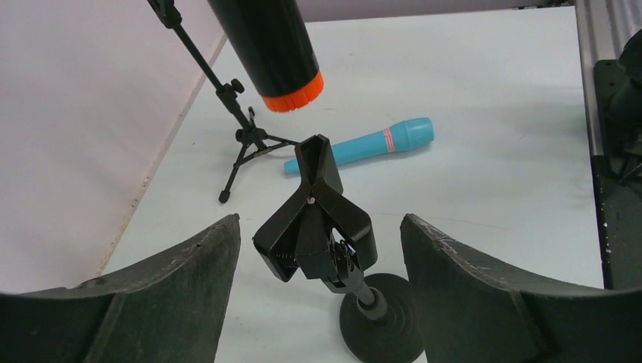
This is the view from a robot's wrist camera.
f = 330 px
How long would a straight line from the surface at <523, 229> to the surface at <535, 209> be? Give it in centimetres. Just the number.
3.3
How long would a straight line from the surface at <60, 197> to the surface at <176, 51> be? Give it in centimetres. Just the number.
36.7
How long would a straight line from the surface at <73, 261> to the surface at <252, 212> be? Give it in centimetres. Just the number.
30.4
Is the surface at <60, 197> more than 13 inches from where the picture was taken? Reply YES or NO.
YES
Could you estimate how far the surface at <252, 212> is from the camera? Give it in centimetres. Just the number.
52.6
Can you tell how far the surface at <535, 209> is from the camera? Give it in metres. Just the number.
0.416
